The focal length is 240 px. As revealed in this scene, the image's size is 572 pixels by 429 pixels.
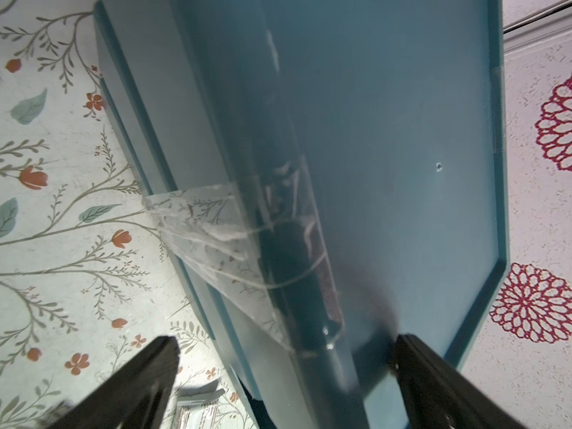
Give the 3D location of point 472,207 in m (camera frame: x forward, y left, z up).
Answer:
(0.142, -0.113, 0.004)

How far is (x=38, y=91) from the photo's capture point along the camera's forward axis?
0.187 metres

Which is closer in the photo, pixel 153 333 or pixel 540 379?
pixel 153 333

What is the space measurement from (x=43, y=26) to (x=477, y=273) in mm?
355

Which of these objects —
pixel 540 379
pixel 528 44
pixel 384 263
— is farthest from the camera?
pixel 540 379

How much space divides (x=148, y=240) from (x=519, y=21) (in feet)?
2.354

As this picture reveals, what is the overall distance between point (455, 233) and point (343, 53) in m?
0.111

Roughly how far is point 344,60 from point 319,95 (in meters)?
0.015

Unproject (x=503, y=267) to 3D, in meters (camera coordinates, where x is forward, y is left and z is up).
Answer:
(0.173, -0.161, -0.037)

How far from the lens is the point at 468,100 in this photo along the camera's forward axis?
0.420ft

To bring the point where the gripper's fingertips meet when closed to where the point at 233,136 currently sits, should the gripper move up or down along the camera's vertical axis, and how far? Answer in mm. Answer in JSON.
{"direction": "up", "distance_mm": 65}

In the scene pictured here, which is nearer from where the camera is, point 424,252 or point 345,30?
point 345,30

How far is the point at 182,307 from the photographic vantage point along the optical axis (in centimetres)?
25.4

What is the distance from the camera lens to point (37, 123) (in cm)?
18.8

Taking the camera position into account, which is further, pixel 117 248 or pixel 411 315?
pixel 117 248

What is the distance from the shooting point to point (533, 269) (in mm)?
517

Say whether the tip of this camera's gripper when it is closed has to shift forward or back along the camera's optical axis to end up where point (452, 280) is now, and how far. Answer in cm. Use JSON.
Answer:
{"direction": "forward", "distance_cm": 3.5}

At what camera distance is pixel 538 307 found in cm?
52.2

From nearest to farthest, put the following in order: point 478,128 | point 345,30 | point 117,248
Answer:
point 345,30, point 478,128, point 117,248

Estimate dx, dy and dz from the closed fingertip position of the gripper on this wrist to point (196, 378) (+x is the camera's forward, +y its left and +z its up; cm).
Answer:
(17.1, 10.0, -11.9)

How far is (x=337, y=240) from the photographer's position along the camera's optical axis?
0.252 feet

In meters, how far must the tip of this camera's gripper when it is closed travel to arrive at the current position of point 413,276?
0.060

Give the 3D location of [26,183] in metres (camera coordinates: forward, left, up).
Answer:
(0.187, 0.197, 0.022)

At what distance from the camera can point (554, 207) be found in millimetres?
475

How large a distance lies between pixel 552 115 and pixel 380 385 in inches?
25.59

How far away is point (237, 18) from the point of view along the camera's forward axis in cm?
4.8

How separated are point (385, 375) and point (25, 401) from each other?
0.890 ft
